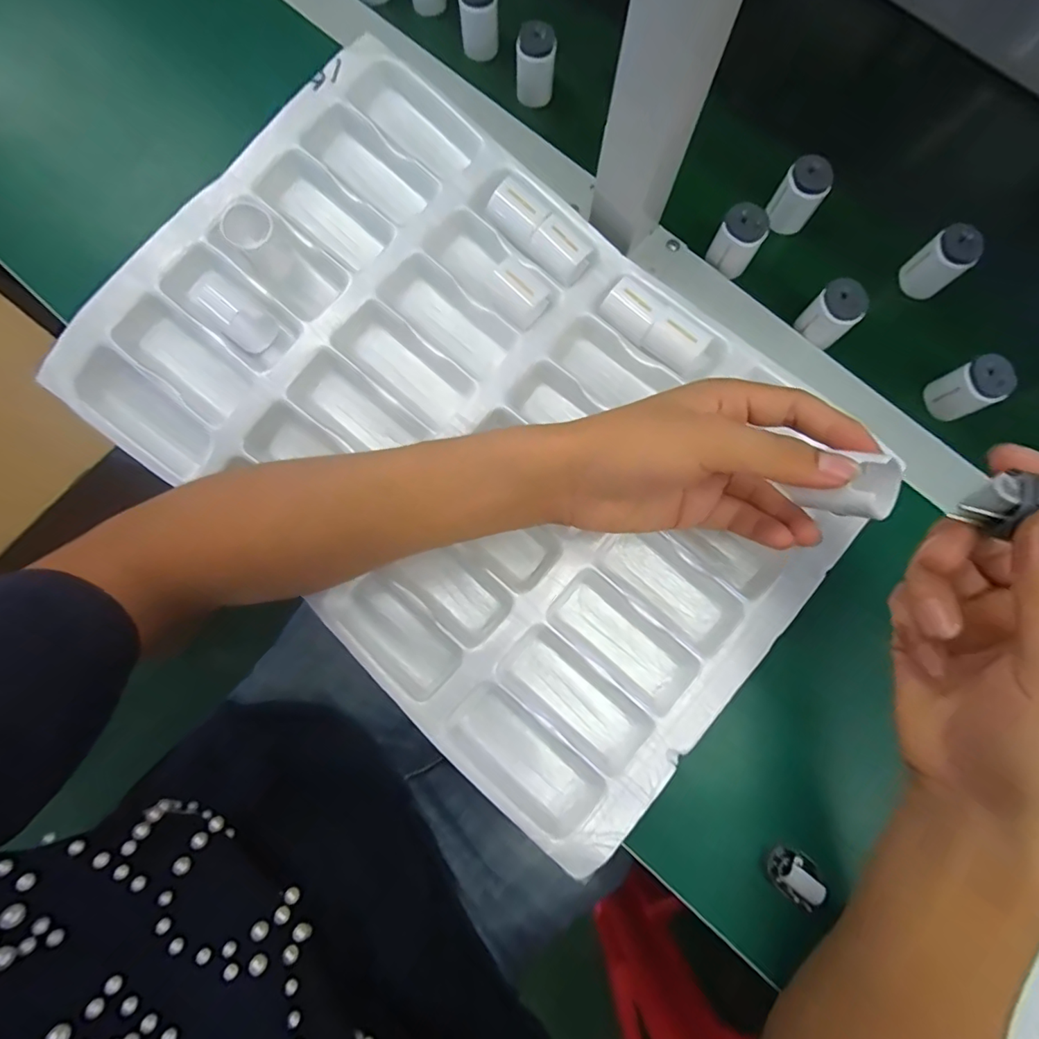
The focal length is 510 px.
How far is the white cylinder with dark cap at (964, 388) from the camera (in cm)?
33.8
